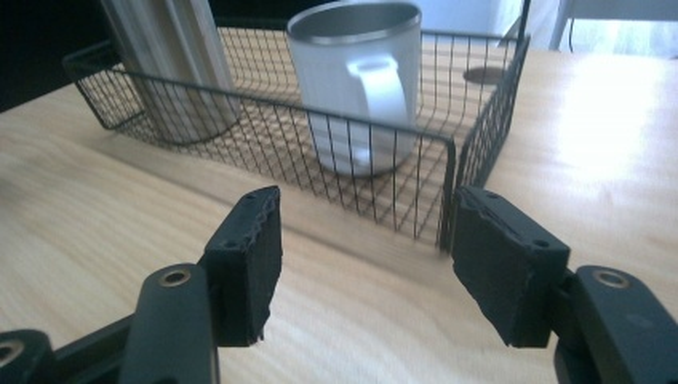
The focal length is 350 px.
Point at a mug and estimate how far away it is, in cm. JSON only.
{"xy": [354, 40], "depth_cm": 19.2}
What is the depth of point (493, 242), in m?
0.079
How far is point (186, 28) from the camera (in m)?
0.283
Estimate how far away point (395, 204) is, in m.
0.236
